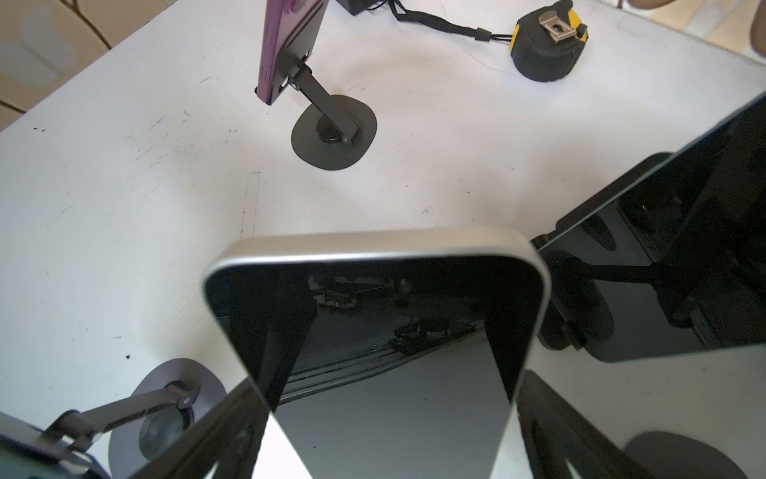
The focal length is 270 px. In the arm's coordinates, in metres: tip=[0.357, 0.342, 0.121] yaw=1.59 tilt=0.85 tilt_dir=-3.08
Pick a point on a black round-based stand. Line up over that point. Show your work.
Black round-based stand: at (320, 147)
Spot straight below the gripper: (398, 365)
Error right in the image ≈ -0.072 m
Error up in the image ≈ 0.183 m
Image right, in the arm's axes = (cos(yaw), sin(yaw)) = (cos(1.59), sin(1.59)) = (-0.019, 1.000)
Image up, in the arm's axes = (-sin(yaw), cos(yaw)) = (-1.000, -0.019)
Move = error right * image right + error up * image up = -0.072 * (-0.019, 1.000) + 0.183 * (-1.000, -0.019) = (-0.182, -0.075) m
Goal = tip + move = (0.357, 0.342) + (-0.182, -0.075) = (0.175, 0.267) m
Distance to move = sqrt((-0.182)^2 + (-0.075)^2) = 0.197 m
Lined up to begin with (within 0.02 m)? 0.197 >= 0.02, so no
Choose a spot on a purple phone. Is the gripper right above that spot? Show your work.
Purple phone: at (293, 17)
Spot straight below the gripper: (398, 365)
Error right in the image ≈ -0.050 m
Error up in the image ≈ 0.164 m
Image right, in the arm's axes = (cos(yaw), sin(yaw)) = (cos(1.59), sin(1.59)) = (-0.019, 1.000)
Image up, in the arm's axes = (-sin(yaw), cos(yaw)) = (-1.000, -0.019)
Move = error right * image right + error up * image up = -0.050 * (-0.019, 1.000) + 0.164 * (-1.000, -0.019) = (-0.163, -0.053) m
Goal = tip + move = (0.357, 0.342) + (-0.163, -0.053) = (0.194, 0.289) m
Distance to move = sqrt((-0.163)^2 + (-0.053)^2) = 0.171 m
Lined up (within 0.02 m)? 0.171 >= 0.02, so no
